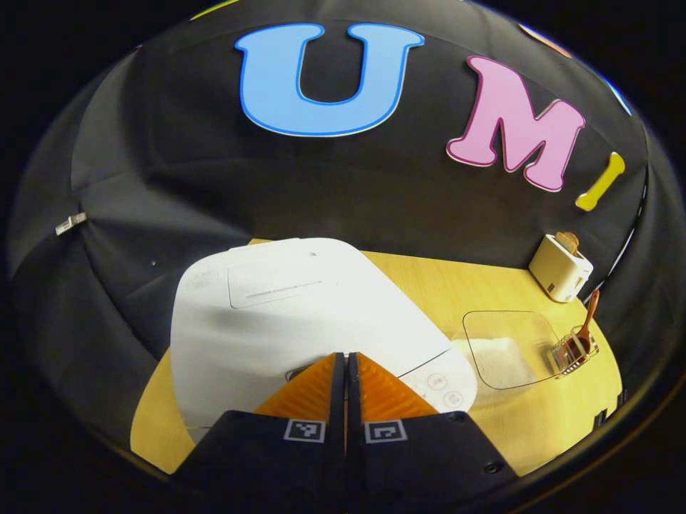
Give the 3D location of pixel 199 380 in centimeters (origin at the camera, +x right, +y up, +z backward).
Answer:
(-9.7, -9.3, -11.0)

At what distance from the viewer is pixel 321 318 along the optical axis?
0.17m

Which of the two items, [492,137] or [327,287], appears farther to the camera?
[492,137]

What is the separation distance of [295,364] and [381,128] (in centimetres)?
40.7

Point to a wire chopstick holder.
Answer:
(572, 350)

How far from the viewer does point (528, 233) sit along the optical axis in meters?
0.48

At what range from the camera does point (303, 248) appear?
0.26 m

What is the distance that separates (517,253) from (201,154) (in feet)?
2.87

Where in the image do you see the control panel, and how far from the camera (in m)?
[441,383], 0.121 m

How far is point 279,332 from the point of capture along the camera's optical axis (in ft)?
0.52

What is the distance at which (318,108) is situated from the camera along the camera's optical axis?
0.31 m

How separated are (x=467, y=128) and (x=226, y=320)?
485 millimetres

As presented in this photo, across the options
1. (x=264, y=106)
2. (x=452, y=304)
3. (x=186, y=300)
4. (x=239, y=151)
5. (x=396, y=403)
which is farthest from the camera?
(x=452, y=304)

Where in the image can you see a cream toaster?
(559, 268)

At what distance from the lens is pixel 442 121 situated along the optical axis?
314 millimetres

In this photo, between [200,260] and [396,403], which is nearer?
[396,403]

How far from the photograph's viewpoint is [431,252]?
1.864 feet

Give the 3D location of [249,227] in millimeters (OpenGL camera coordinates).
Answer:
(-243, 88, -551)

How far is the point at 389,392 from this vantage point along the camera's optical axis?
0.284 feet

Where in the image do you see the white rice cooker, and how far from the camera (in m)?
[291, 320], 0.170 m

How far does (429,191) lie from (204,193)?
51.7 centimetres
